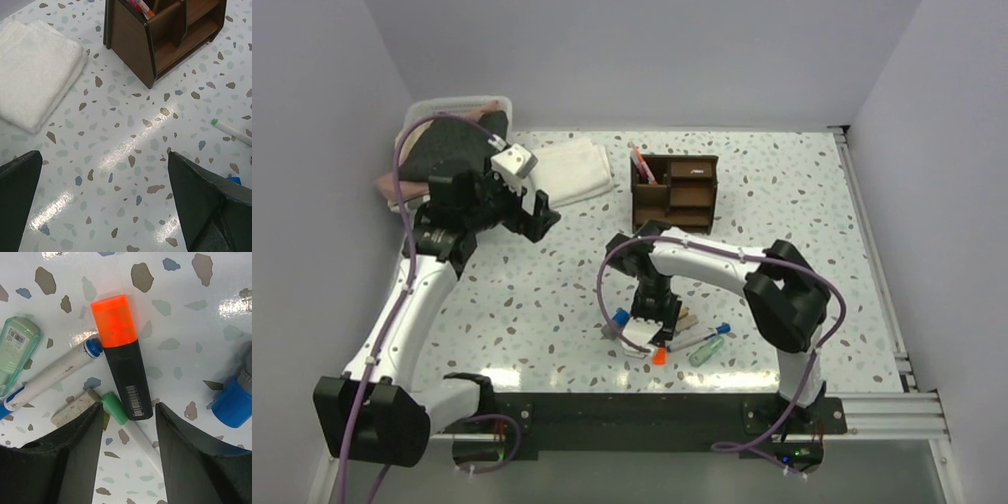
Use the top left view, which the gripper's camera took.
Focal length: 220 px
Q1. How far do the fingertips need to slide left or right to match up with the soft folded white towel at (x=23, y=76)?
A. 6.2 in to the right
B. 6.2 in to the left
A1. B.

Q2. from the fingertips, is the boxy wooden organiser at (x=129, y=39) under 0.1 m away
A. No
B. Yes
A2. A.

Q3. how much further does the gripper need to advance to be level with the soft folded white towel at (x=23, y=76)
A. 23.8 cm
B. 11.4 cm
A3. A.

